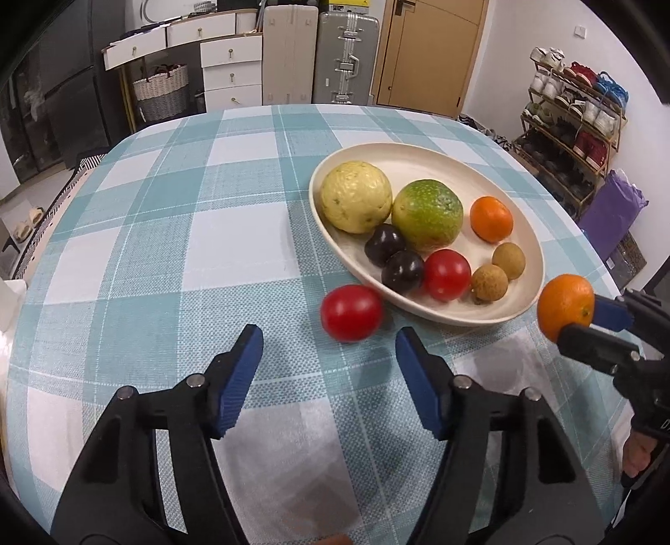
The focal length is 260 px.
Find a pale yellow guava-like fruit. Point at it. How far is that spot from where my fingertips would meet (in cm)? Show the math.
Where the fingertips would meet: at (327, 329), depth: about 13.1 cm
Pale yellow guava-like fruit: at (356, 196), depth: about 14.4 cm
Forward = object depth - fingertip depth = 14.4 - 13.1 = 1.3 cm
Right of the fingertips: about 1.7 cm
Down from the fingertips: about -7.3 cm
Straight-line distance = sqrt(forward^2 + right^2 + down^2) = sqrt(1.3^2 + 1.7^2 + (-7.3)^2) = 7.6 cm
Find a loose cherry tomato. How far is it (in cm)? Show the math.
Location: (352, 312)
Edges: (320, 313), (383, 313)
Apparent span = 383 - 320 = 63 px
Physical span: about 3.0 cm
Depth = focal length * physical span / apparent span = 260 * 3.0 / 63 = 12.4 cm
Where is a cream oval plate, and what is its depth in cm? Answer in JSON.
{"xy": [418, 152], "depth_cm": 23.8}
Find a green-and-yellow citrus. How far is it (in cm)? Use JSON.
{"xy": [427, 214], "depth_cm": 13.9}
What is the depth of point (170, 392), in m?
0.064
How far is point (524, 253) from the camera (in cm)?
17.4
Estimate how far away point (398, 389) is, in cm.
11.8
